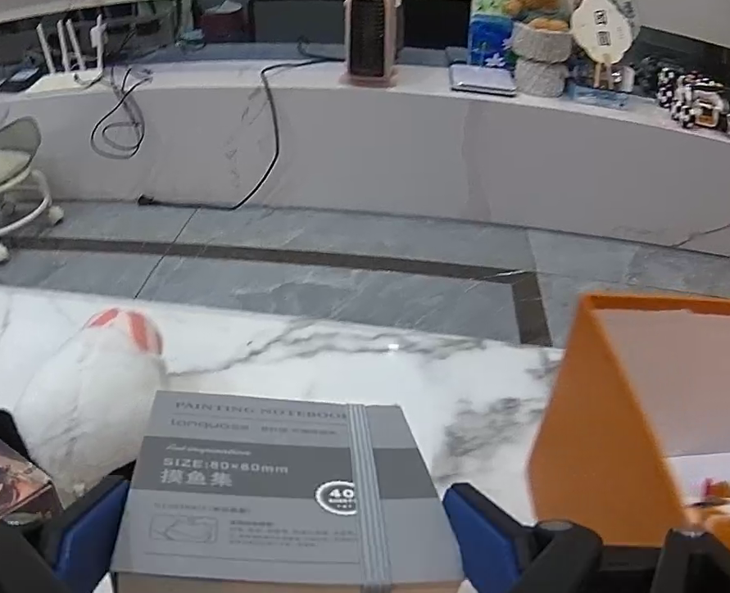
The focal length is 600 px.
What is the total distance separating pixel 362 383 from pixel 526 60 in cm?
116.9

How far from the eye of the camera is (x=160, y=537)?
11.5 cm

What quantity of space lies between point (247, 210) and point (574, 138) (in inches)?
30.75

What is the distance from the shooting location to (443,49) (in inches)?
58.56

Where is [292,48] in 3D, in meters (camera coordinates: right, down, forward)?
(-0.175, -0.655, 1.522)

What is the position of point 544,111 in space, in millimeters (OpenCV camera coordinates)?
(395, -402, 1258)

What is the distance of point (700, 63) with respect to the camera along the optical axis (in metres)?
1.37

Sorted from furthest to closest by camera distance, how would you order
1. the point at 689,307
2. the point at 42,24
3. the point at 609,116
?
the point at 42,24 > the point at 609,116 > the point at 689,307

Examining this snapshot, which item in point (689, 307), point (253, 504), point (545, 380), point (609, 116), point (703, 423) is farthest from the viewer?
point (609, 116)

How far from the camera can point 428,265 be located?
127.4cm

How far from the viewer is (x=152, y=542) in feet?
0.37

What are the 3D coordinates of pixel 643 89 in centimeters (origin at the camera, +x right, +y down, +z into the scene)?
(74.0, -54.7, 143.5)

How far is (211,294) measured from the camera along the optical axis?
1.16 m

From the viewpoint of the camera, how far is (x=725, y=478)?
1.032 ft

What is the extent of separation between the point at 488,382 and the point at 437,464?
0.08m

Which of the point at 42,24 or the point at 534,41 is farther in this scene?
the point at 42,24

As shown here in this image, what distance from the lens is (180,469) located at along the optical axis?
0.444ft

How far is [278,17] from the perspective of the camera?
57.89 inches

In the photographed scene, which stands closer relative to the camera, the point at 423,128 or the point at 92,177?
the point at 423,128

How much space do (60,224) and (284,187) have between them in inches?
22.59

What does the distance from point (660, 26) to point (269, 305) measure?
3.937 feet

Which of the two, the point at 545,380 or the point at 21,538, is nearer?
the point at 21,538

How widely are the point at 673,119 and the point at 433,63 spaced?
615mm
